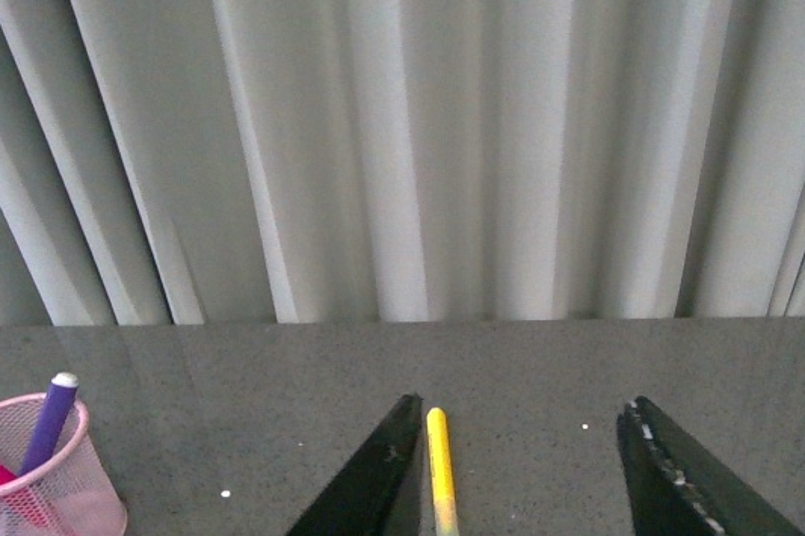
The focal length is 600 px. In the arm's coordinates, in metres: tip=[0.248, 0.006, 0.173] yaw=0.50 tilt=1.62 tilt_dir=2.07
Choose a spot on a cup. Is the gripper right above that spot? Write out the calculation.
Cup: pixel (47, 521)
Where the gripper would land: below the image
Error right in the image ≈ -0.269 m
Error up in the image ≈ 0.179 m
Image right, in the arm's axes = (cos(yaw), sin(yaw)) = (cos(0.50), sin(0.50)) = (0.878, 0.479)
Image up, in the arm's axes = (-sin(yaw), cos(yaw)) = (-0.479, 0.878)
Move = error right * image right + error up * image up = -0.269 * (0.878, 0.479) + 0.179 * (-0.479, 0.878) = (-0.322, 0.028) m
Target = tip + move = (0.248, 0.006) + (-0.322, 0.028) = (-0.074, 0.034) m
Length of the move = sqrt((-0.322)^2 + 0.028^2) = 0.323 m
Lined up (within 0.02 m)? 0.323 >= 0.02, so no
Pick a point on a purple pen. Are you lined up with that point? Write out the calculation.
Purple pen: pixel (49, 425)
Where the gripper would land: below the image
Error right in the image ≈ -0.285 m
Error up in the image ≈ 0.224 m
Image right, in the arm's axes = (cos(yaw), sin(yaw)) = (cos(0.50), sin(0.50)) = (0.878, 0.479)
Image up, in the arm's axes = (-sin(yaw), cos(yaw)) = (-0.479, 0.878)
Move = error right * image right + error up * image up = -0.285 * (0.878, 0.479) + 0.224 * (-0.479, 0.878) = (-0.358, 0.060) m
Target = tip + move = (0.248, 0.006) + (-0.358, 0.060) = (-0.110, 0.066) m
Length of the move = sqrt((-0.358)^2 + 0.060^2) = 0.363 m
Lined up (within 0.02 m)? 0.363 >= 0.02, so no
